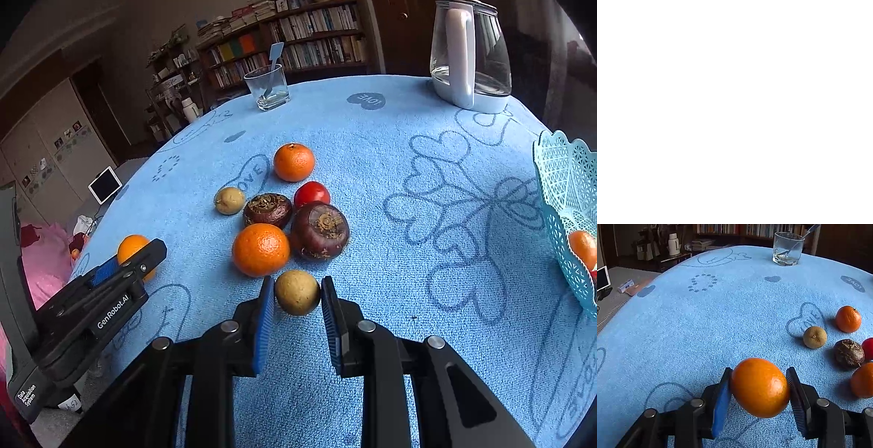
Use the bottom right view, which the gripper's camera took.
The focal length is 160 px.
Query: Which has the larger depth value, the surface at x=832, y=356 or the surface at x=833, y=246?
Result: The surface at x=833, y=246
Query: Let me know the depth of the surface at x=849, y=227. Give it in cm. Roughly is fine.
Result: ~114 centimeters
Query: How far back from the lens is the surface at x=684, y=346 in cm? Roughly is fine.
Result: ~18 centimeters
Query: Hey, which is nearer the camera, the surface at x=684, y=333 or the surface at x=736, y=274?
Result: The surface at x=684, y=333
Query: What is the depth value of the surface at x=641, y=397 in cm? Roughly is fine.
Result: ~13 centimeters
